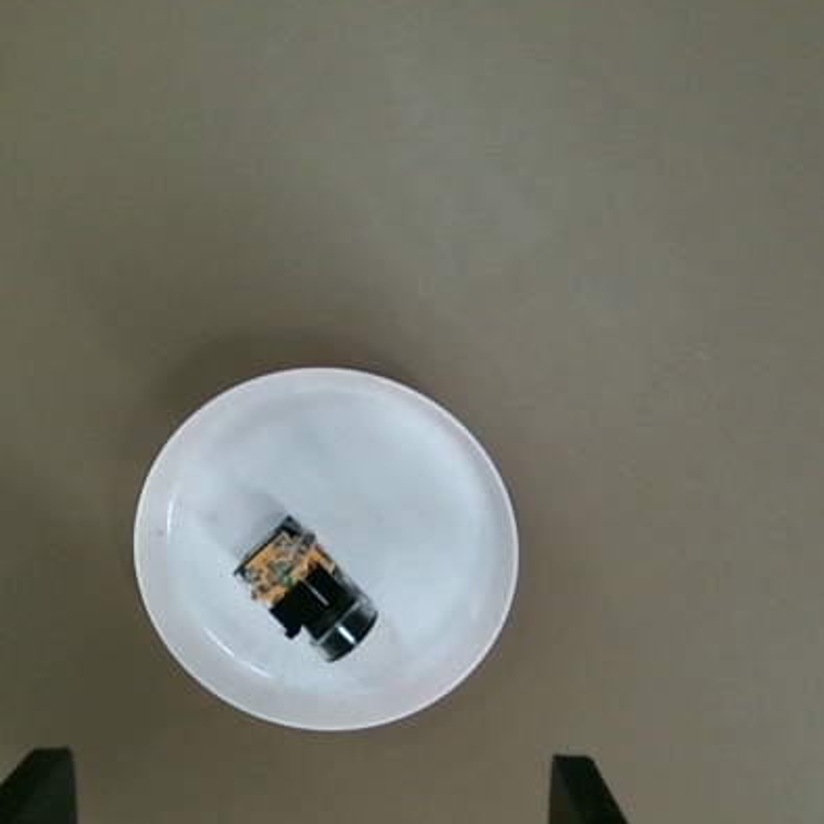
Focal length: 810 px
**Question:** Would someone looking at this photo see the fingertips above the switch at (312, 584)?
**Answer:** no

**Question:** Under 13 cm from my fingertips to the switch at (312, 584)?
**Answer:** no

